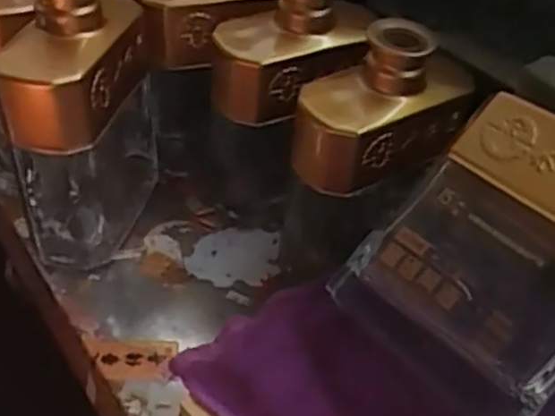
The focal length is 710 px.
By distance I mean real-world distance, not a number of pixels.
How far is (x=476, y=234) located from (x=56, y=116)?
0.226m

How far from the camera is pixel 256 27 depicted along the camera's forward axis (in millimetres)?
431

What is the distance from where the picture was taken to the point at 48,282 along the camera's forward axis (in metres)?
0.449

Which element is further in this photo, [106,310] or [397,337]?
[106,310]

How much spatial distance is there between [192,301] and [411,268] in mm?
169

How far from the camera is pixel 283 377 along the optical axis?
0.340m

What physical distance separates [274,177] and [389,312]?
0.669ft

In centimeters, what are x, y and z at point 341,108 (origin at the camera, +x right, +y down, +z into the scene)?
(3.5, -5.4, 38.1)

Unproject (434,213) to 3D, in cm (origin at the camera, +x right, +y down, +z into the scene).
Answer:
(7.5, 0.3, 33.4)

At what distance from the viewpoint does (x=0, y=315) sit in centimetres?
70.7

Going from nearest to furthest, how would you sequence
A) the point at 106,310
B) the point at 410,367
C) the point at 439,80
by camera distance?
the point at 410,367, the point at 439,80, the point at 106,310

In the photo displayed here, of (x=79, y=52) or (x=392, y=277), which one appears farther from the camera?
(x=79, y=52)

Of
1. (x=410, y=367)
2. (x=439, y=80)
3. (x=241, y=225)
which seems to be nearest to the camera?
(x=410, y=367)

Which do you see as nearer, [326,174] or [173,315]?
[326,174]

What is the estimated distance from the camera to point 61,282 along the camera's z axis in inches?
17.59

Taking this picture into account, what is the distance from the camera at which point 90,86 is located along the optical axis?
381 mm

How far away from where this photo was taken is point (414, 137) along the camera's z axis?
39.3 centimetres

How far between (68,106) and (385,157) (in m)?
0.171

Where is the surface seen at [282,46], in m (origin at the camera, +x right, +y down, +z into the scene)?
(0.003, -0.095, 0.419)

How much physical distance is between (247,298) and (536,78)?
22.0 cm

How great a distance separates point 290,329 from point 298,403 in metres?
0.043

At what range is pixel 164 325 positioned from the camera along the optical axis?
0.428m

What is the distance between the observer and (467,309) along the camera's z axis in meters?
0.306
